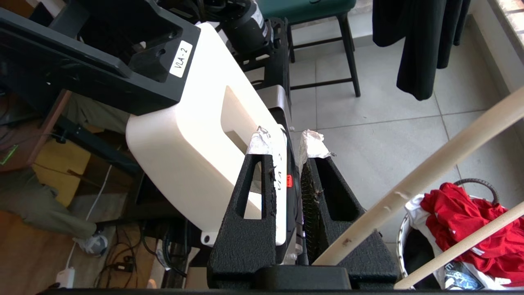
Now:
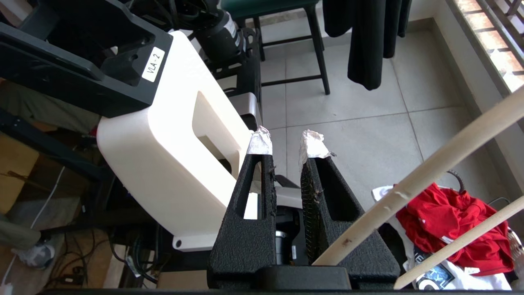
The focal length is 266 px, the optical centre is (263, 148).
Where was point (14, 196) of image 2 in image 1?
[72, 191]
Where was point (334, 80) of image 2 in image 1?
[364, 82]
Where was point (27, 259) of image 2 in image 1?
[86, 247]
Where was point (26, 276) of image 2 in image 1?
[85, 262]
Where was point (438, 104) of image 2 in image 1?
[474, 107]
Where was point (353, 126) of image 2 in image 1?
[384, 129]
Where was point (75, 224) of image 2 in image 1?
[123, 218]
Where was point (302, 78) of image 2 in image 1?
[333, 82]
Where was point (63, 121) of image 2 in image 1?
[111, 124]
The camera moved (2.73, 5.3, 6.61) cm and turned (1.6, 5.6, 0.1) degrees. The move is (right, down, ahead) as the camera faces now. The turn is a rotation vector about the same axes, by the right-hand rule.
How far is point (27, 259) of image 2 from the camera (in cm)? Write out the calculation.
Same point in image 1: (86, 247)
Lens distortion: small
Without the rotation = (86, 247) rotated by (-1.6, -5.6, -0.1) degrees = (44, 264)
Parallax in x = 44 − 27 = 17 px
Pixels from centre = 44 − 263 = -219 px
Depth = (focal length × move right − pixels from centre × move ahead) ÷ parallax = (266 × 2.73 − (-219) × 6.61) ÷ 17 = (726.18 − (-1447.59)) ÷ 17 = 2173.77 ÷ 17 = 127.9 cm
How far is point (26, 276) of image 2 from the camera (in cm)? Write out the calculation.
Same point in image 1: (85, 262)
Lens distortion: small
Without the rotation = (85, 262) rotated by (-1.6, -5.6, -0.1) degrees = (42, 280)
Parallax in x = 42 − 26 = 16 px
Pixels from centre = 42 − 263 = -221 px
Depth = (focal length × move right − pixels from centre × move ahead) ÷ parallax = (266 × 2.73 − (-221) × 6.61) ÷ 16 = (726.18 − (-1460.81)) ÷ 16 = 2186.99 ÷ 16 = 136.7 cm
